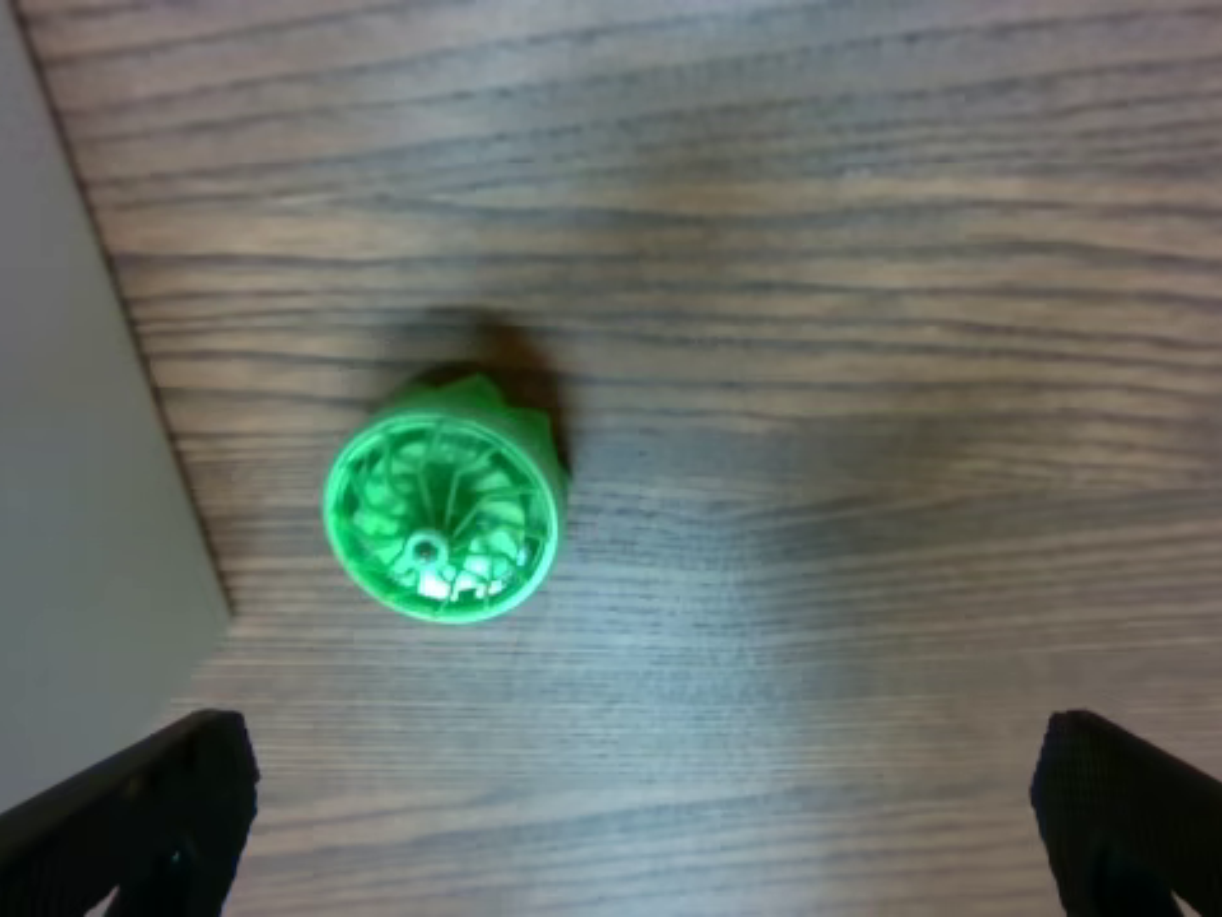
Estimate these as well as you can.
camera-to-small green toy distance - 7 inches
the small green toy width estimate - 2 inches
